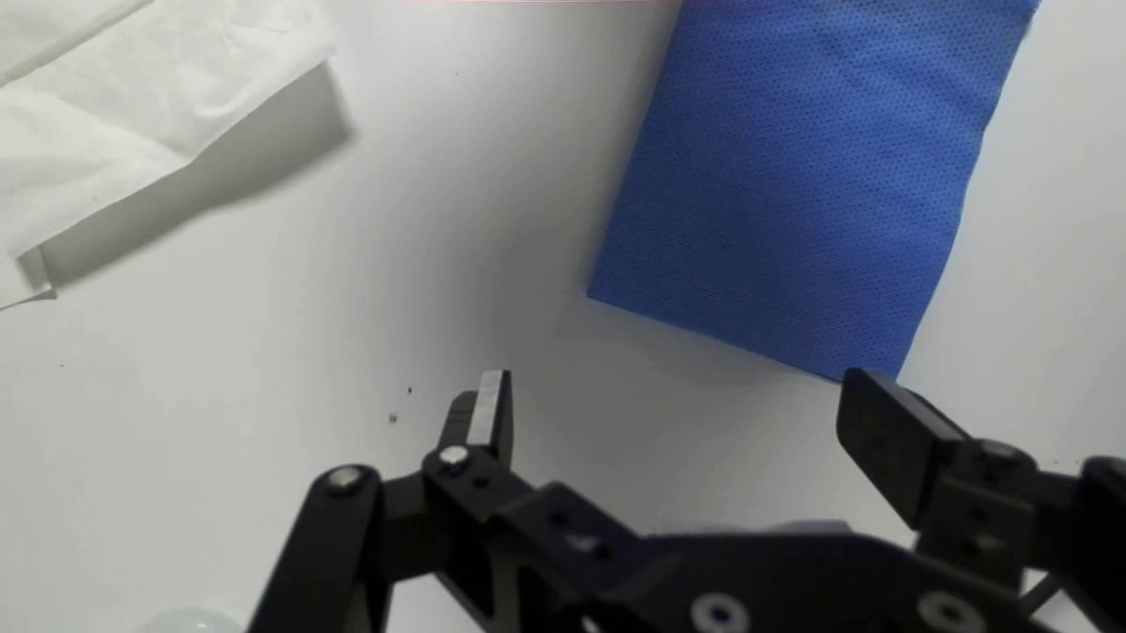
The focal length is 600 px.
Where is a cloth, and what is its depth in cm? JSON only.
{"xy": [779, 234], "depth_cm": 35.4}
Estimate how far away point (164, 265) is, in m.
0.33
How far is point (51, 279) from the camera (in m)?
0.33
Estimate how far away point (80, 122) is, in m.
0.31
